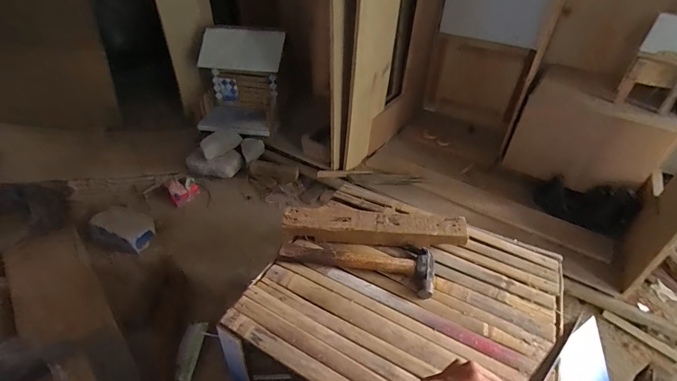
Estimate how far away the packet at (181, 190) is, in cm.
125.6
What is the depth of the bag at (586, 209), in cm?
108.3
